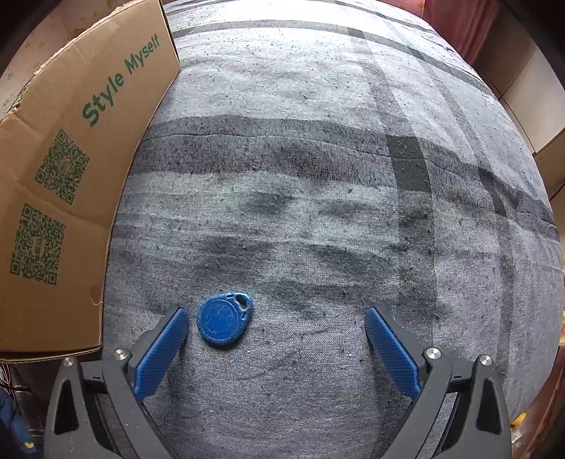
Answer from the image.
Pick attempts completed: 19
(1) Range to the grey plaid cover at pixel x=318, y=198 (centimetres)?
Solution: Approximately 12.7 centimetres.
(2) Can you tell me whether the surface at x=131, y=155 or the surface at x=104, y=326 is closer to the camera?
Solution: The surface at x=104, y=326.
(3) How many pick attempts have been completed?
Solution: 19 pick attempts
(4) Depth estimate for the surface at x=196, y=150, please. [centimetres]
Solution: Approximately 13.6 centimetres.
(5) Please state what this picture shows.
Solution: The picture shows a small blue object lying on a grey checked cloth between two blue-tipped gripper fingers, with a cardboard box to the left.
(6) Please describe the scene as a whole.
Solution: A grey cloth with darker bands covers a surface that fills most of the view, and a small, round blue object with a loop at one end rests on it. A brown cardboard box printed with green text and two square codes stands on the left. Two dark gripper fingers with blue pads reach in from the bottom edge.
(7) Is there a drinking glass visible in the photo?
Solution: No, there is not.
